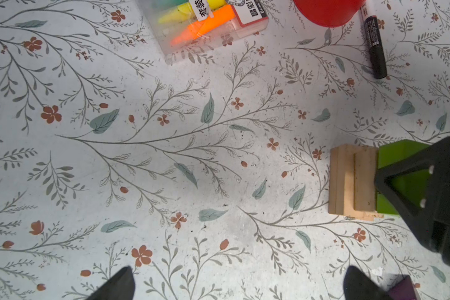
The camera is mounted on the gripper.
- camera to the purple block @ [402, 292] distance pls
- 241 millimetres
- tcp to the lime-green block @ [411, 183] along the approach axis, how far
- 84 millimetres
- Before grasping the lime-green block @ [411, 183], should you move the gripper right?
- Yep
- Operator here: in the gripper camera, should I jog up or down to aim at the highlighter pack?
- Up
- Am I to the right of the highlighter pack, meaning I should slide left?
- Yep
